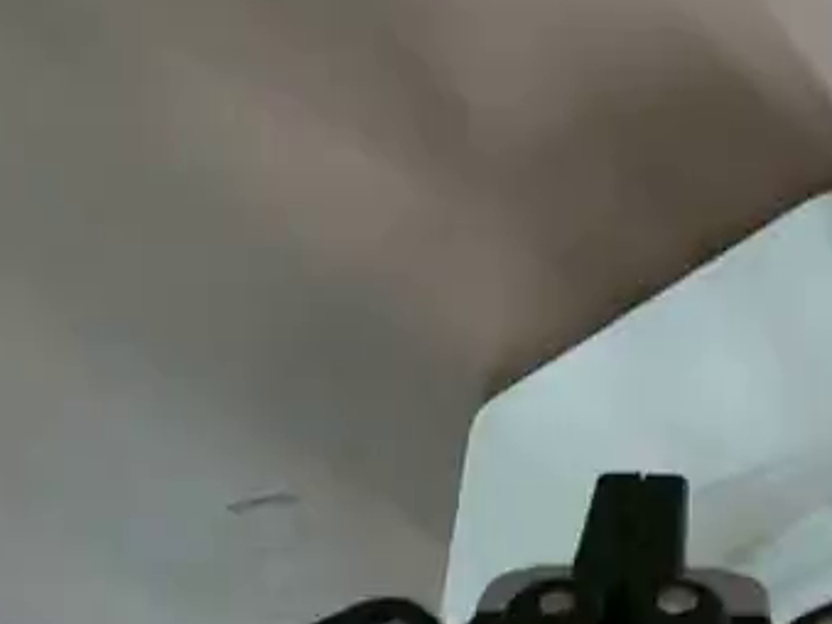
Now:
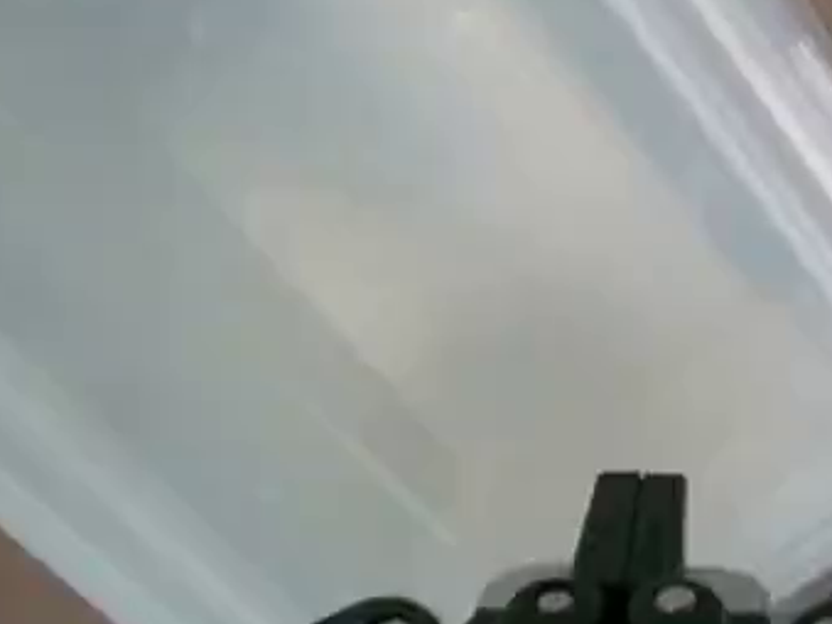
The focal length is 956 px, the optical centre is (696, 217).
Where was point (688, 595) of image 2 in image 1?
on the gripper
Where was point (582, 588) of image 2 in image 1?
on the gripper
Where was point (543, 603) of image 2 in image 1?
on the gripper
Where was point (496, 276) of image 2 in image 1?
out of view
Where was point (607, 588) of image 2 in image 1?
on the gripper
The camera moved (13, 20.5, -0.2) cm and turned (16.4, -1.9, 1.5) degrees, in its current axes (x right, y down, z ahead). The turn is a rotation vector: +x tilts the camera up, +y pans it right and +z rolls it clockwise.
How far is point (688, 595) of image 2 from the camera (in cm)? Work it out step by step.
Same point in image 1: it moves with the camera, so can't triangulate
Estimated depth ≈ 10.9 cm
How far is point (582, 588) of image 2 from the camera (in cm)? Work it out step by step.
Same point in image 1: it moves with the camera, so can't triangulate
Estimated depth ≈ 11.5 cm
